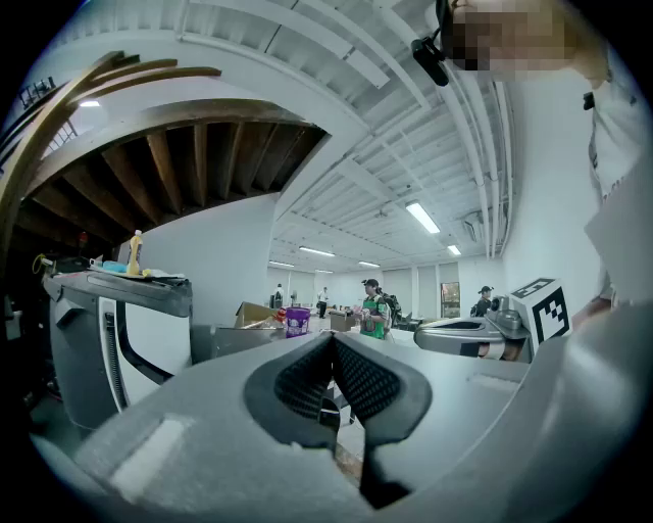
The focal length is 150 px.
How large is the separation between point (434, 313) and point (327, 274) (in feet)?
14.046

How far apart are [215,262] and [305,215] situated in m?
1.935

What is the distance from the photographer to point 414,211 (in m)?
1.907

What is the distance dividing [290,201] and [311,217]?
100.1cm

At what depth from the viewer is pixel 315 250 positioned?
15.198 feet

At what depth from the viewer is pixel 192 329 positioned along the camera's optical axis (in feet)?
3.777

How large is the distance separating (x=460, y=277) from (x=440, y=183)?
164.61 inches

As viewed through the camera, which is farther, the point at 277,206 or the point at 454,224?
the point at 454,224

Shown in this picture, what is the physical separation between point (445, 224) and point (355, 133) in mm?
2820

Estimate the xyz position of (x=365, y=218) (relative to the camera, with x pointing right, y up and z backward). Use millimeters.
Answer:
(737, 792, -2955)

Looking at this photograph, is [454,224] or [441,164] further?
[454,224]

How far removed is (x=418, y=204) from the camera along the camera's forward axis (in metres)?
1.737

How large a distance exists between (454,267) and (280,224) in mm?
5611

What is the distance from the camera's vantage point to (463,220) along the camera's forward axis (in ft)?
8.033

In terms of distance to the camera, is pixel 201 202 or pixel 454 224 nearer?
pixel 201 202

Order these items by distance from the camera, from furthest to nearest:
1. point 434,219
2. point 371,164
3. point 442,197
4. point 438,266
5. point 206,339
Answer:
point 438,266 → point 434,219 → point 442,197 → point 371,164 → point 206,339

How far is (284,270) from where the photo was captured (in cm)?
608.2

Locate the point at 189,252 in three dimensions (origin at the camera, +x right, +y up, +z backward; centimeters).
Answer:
(-151.2, 5.6, -134.1)

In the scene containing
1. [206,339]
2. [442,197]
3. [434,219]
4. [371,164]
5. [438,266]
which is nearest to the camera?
[206,339]

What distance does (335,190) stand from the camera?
2209mm

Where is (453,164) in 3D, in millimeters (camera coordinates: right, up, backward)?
(1486, 1109, -1369)

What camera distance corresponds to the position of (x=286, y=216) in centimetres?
289.5

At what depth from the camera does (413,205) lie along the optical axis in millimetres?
1777
